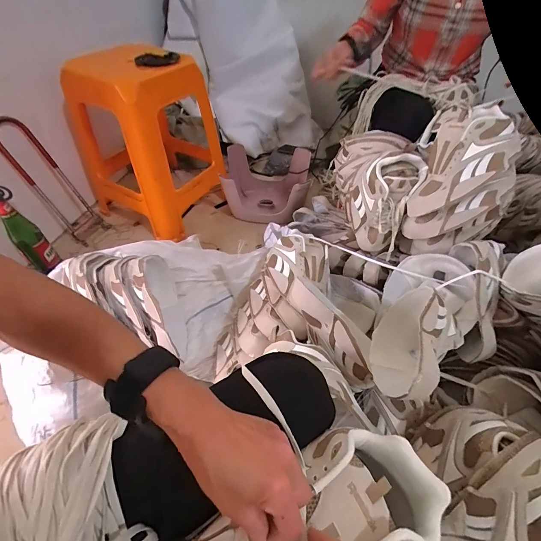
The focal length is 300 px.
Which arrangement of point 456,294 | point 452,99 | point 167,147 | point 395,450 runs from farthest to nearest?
point 167,147 → point 452,99 → point 456,294 → point 395,450

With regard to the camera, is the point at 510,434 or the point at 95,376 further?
the point at 510,434

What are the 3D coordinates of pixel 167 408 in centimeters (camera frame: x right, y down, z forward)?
(-7.5, 10.0, 22.0)

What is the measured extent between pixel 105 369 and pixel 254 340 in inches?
15.05

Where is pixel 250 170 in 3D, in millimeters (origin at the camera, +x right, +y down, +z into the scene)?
(-84, -422, 1282)

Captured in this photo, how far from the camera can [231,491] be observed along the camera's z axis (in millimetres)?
210

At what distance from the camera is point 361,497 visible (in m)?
0.269

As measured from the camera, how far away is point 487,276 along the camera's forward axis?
0.555 meters

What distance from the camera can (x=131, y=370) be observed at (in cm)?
21.5

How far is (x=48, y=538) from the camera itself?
0.239 metres

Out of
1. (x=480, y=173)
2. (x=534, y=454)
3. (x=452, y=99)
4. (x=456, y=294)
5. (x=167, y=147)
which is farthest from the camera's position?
(x=167, y=147)

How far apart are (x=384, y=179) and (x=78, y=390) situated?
0.735m

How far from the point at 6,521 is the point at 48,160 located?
822 millimetres

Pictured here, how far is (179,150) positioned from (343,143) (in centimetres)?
63.7

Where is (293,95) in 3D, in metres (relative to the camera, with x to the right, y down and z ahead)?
(0.108, -0.812, 1.405)

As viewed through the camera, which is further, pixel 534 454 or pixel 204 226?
pixel 204 226

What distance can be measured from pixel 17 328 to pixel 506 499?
0.538m

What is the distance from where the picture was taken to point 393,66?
37.80 inches

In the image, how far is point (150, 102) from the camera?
0.801m

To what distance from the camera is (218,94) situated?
1415 mm

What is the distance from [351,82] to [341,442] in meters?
1.511

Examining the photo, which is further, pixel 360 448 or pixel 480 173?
pixel 480 173

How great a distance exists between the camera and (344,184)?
0.747 meters
